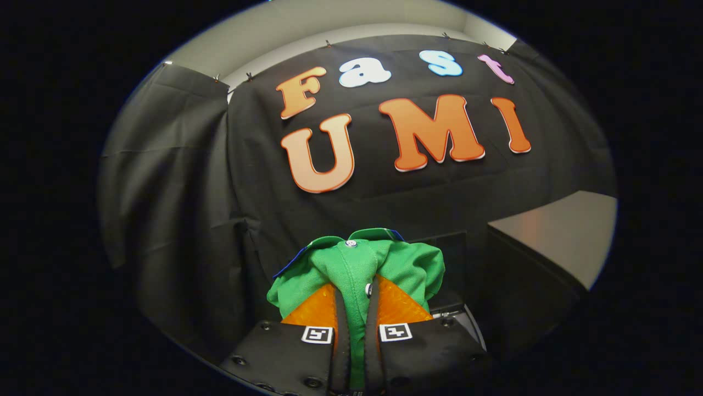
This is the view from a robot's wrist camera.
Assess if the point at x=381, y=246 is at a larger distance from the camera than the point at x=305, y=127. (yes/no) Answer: no
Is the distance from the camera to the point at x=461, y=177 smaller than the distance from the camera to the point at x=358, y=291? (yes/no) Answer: no
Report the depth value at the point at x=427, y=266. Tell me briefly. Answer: Around 15cm.
